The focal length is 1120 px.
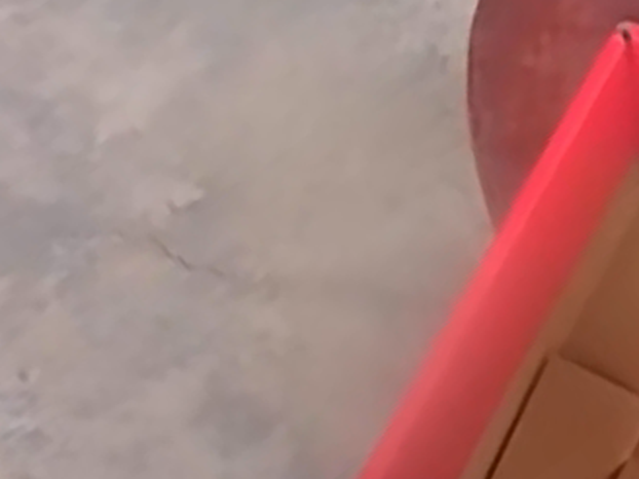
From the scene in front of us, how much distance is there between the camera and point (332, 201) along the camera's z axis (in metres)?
1.347

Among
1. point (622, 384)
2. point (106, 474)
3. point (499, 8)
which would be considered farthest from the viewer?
point (106, 474)

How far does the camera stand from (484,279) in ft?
1.399

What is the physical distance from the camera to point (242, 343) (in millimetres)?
1236

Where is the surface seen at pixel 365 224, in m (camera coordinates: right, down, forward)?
(0.054, -0.017, 1.313)

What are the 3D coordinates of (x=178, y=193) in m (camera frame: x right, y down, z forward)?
(-0.165, -0.053, 1.367)

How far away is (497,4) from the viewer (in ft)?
2.461

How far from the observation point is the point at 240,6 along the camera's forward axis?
5.239 feet

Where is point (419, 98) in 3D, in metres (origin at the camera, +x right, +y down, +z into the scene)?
(0.128, -0.179, 1.431)

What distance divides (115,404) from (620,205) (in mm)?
738

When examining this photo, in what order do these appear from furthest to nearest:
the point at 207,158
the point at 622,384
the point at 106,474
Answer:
1. the point at 207,158
2. the point at 106,474
3. the point at 622,384

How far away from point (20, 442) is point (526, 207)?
0.866 meters

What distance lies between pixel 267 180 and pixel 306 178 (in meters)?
0.047

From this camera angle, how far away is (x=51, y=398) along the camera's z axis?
120.1 cm

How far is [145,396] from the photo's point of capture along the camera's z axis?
1205 millimetres

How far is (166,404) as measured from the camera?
1.200 m

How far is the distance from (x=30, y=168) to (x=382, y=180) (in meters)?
0.416

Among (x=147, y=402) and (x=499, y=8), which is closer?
(x=499, y=8)

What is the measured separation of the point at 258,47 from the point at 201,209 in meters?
0.304

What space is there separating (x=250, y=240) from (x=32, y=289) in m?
0.244

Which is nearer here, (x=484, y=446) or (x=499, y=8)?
(x=484, y=446)

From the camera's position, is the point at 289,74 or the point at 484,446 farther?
the point at 289,74

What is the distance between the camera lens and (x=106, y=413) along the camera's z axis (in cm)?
119.2
